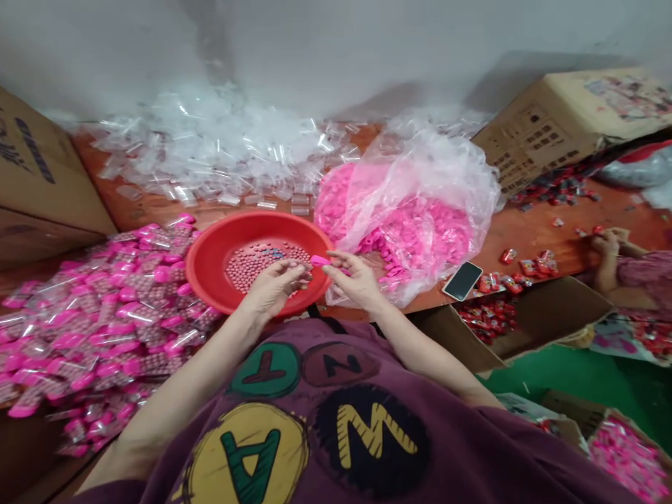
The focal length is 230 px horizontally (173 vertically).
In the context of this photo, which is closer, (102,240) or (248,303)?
(248,303)

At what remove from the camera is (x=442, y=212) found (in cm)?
70.7

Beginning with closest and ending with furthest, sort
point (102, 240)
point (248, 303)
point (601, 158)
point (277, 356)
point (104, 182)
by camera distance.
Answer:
point (277, 356)
point (248, 303)
point (102, 240)
point (104, 182)
point (601, 158)

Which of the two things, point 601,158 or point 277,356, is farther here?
point 601,158

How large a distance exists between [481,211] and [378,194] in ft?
0.966

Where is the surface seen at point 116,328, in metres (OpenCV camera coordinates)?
(-0.425, 0.198, 0.453)

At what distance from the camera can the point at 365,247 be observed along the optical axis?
67.0 centimetres

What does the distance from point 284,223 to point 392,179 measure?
0.326m

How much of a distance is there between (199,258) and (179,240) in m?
0.133

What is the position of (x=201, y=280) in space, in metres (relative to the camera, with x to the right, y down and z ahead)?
(-0.305, 0.085, 0.526)

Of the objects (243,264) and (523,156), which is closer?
(243,264)

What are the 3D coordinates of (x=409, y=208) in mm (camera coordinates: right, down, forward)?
(222, -173, 687)

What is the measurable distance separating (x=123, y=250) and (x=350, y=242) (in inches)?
21.01

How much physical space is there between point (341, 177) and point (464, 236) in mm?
429

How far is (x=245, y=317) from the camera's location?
0.346 meters

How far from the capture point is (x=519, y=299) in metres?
1.056

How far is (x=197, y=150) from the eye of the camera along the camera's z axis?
2.027 ft

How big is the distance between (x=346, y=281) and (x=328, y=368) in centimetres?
15.3

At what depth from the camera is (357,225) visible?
575 mm

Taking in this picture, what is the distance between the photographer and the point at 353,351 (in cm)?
31.5

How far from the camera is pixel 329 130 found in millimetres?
772

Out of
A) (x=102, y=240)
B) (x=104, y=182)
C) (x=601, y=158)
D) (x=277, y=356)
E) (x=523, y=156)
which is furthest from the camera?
(x=601, y=158)

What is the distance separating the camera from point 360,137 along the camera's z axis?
835 mm
